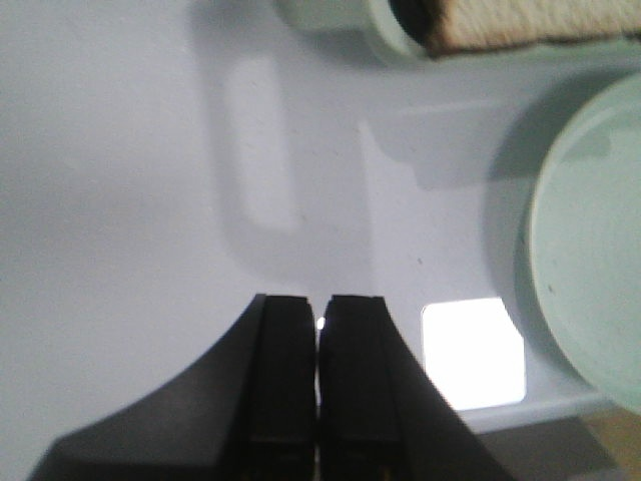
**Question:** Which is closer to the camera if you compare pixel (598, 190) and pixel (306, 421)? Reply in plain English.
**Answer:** Pretty sure it's pixel (306, 421).

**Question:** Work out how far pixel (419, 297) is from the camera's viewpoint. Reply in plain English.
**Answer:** Roughly 0.280 m.

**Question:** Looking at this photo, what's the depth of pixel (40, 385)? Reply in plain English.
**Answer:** That's 0.259 m.

